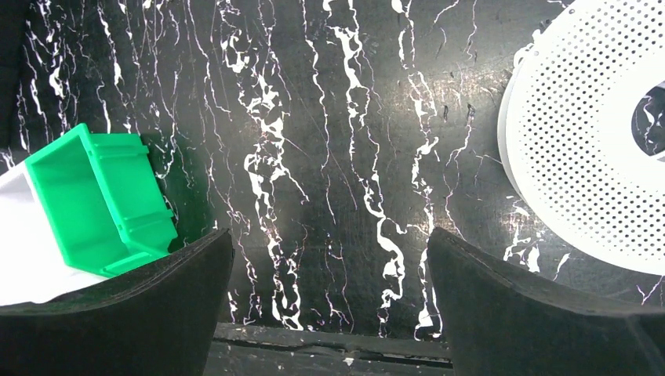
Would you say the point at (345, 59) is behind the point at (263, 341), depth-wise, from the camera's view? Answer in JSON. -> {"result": false}
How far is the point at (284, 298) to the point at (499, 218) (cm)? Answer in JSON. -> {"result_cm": 25.5}
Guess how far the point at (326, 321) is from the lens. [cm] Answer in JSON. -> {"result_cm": 39.3}
